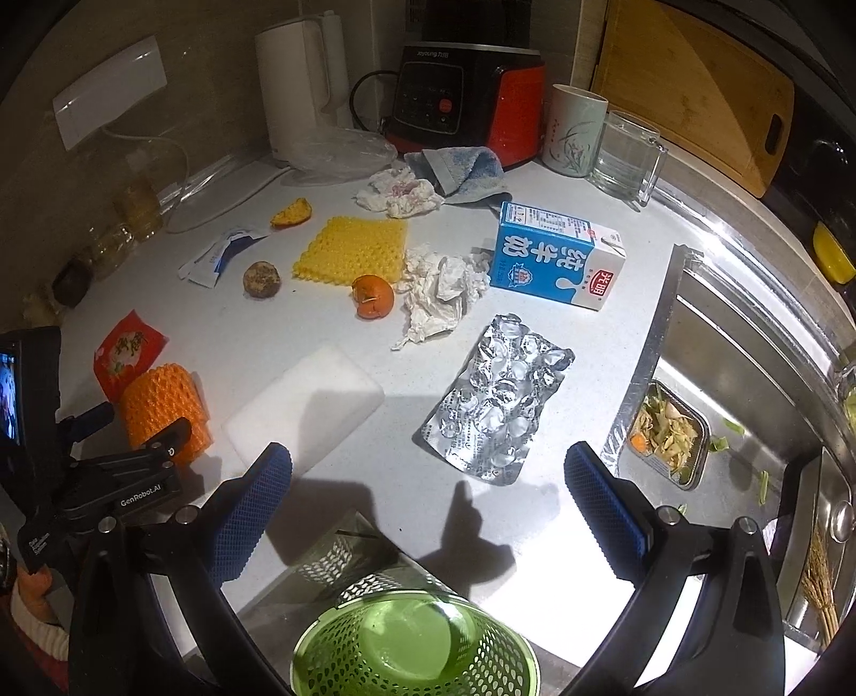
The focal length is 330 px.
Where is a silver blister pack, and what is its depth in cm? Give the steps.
Pixel: (498, 396)
Endpoints: (458, 375), (538, 424)
Size in the image = √((538 - 458)² + (424 - 375)²) = 94 px
Real size ≈ 6.1 cm
Distance from the camera = focal length × real size / size in the image = 330 × 6.1 / 94 = 21.4 cm
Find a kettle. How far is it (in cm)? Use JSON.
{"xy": [300, 86], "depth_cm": 33.0}
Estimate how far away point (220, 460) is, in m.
0.194
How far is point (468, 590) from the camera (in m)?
0.154
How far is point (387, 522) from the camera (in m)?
0.177
